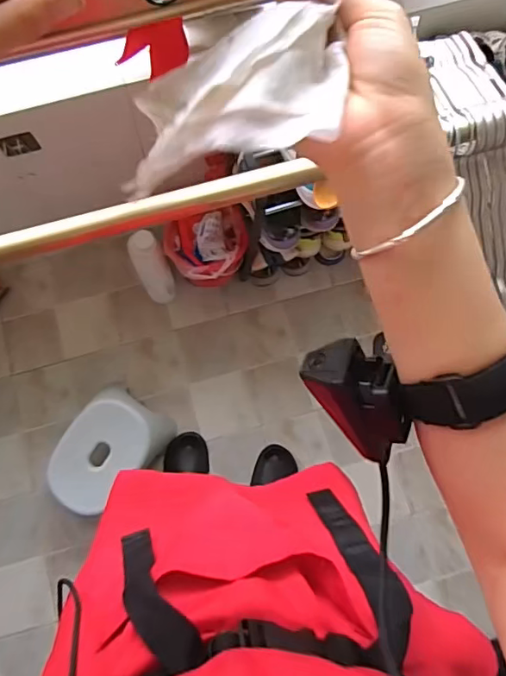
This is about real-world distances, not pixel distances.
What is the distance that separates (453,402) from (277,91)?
16.4cm

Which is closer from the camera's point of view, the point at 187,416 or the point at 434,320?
the point at 434,320

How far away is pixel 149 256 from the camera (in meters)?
1.198

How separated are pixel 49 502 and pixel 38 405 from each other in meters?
0.254

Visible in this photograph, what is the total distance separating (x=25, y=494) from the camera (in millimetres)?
1409

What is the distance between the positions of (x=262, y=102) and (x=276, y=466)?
49.95 inches

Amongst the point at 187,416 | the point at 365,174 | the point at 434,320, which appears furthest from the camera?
the point at 187,416

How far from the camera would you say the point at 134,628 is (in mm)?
405

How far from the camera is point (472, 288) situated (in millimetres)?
247

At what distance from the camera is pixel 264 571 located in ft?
1.409

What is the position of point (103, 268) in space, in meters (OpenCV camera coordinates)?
(-0.401, -0.193, 1.347)

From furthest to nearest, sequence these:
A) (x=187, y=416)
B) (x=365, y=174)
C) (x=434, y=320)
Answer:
(x=187, y=416) > (x=434, y=320) > (x=365, y=174)

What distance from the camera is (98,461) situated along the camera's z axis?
47.15 inches

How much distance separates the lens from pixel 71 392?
4.667 ft

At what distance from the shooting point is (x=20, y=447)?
4.629 feet

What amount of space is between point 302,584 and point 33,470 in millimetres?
1180

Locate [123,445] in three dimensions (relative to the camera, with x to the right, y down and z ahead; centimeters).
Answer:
(-30.1, 23.4, 120.8)

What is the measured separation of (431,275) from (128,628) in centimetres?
33.9

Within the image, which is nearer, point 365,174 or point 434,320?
point 365,174

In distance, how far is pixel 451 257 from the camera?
0.240 metres

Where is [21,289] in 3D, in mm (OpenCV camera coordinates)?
(-665, -145, 1432)

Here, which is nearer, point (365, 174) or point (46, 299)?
point (365, 174)

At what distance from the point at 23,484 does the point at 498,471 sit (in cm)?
139.5
